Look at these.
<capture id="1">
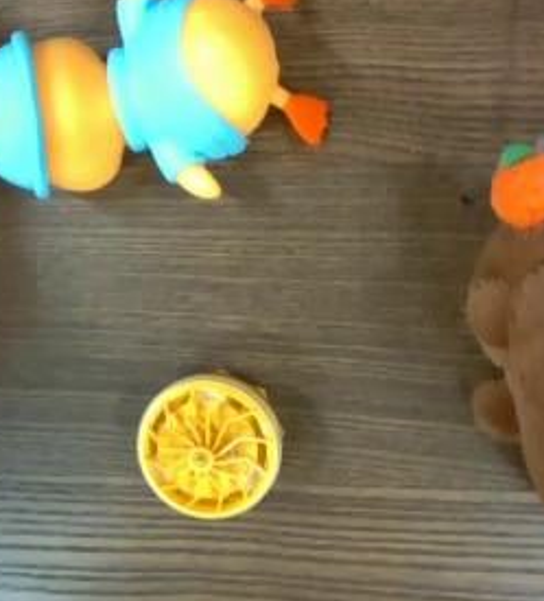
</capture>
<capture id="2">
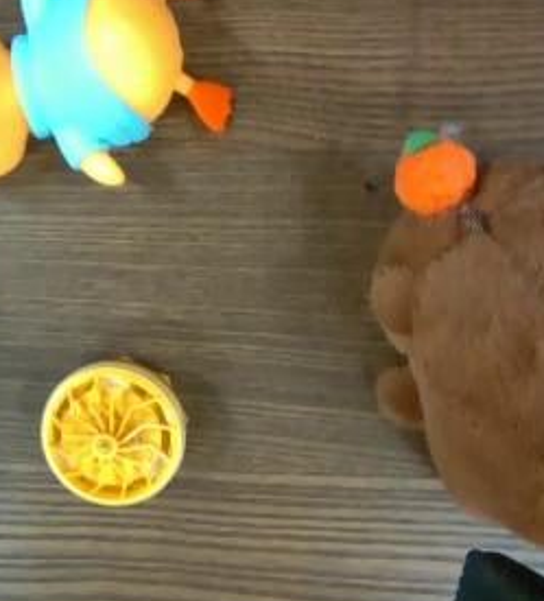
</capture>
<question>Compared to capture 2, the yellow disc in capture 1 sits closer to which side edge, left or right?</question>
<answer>right</answer>
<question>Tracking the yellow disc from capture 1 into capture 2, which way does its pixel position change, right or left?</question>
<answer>left</answer>
